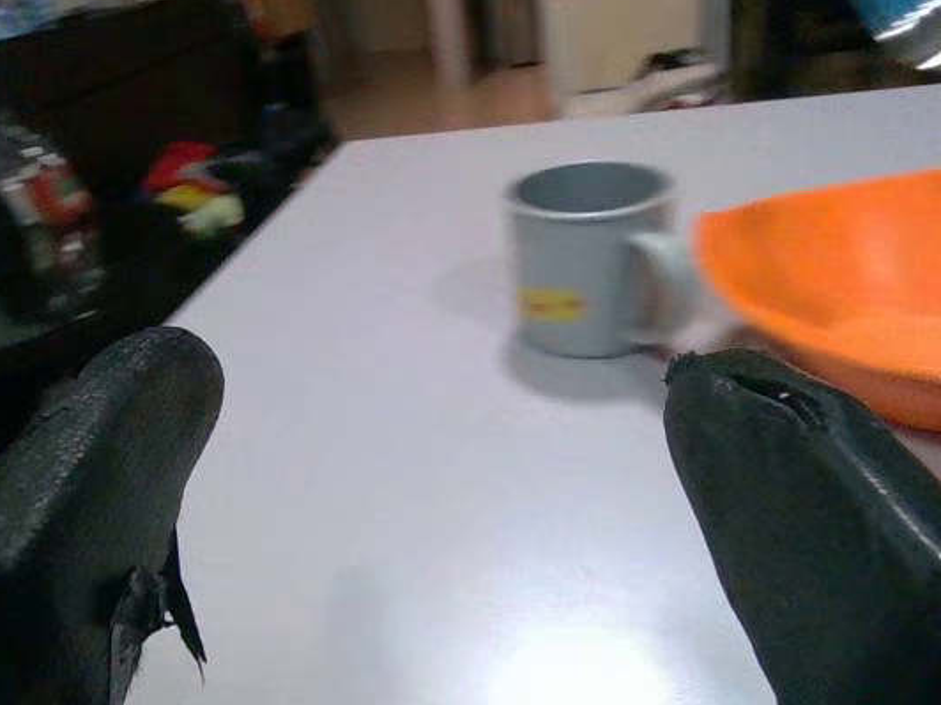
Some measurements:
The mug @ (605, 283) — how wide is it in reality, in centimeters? 7.8 cm
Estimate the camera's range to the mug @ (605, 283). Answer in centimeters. 33.1 cm
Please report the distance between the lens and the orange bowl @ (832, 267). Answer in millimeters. 348 mm
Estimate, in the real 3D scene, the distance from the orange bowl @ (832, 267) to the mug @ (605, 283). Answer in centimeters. 11.7 cm
